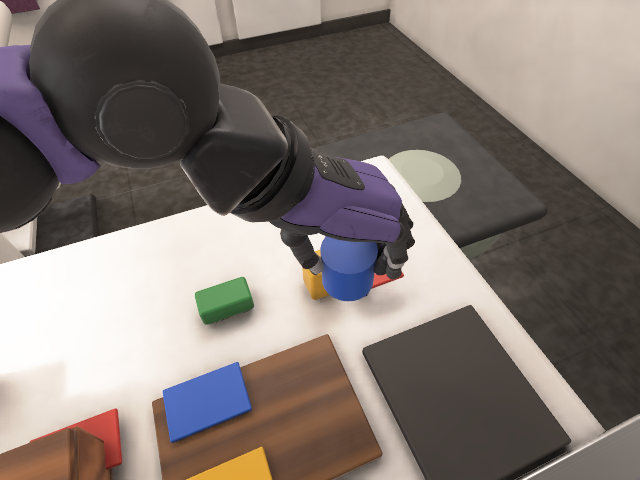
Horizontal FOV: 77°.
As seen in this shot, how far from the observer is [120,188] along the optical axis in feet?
5.931

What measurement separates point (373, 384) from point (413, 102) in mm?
2004

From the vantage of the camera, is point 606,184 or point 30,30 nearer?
point 606,184

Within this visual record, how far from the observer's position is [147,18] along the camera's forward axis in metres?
0.151

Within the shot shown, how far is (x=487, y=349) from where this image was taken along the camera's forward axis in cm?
49.0

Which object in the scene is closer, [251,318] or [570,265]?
[251,318]

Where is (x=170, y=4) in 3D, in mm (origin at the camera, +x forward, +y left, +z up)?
(169, 63, 99)

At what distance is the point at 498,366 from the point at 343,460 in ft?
0.692

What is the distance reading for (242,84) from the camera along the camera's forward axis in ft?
7.701

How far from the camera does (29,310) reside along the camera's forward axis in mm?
551

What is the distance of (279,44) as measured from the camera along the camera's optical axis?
8.708ft

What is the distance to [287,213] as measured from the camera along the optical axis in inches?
9.54

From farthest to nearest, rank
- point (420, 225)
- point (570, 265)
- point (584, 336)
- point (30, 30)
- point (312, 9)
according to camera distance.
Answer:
point (312, 9), point (30, 30), point (570, 265), point (584, 336), point (420, 225)

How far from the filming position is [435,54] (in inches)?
97.31

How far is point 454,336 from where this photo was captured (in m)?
0.501

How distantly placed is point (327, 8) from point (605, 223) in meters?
2.073

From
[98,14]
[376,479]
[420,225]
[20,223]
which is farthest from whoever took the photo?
[420,225]

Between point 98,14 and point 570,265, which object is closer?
point 98,14

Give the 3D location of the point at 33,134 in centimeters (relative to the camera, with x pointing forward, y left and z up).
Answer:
(15.9, 11.3, 4.2)

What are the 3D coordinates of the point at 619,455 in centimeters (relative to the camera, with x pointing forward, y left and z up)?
(41.7, -31.0, -22.3)

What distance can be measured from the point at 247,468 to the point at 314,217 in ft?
0.994

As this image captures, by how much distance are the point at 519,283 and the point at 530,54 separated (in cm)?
109.9

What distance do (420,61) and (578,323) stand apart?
1801 mm
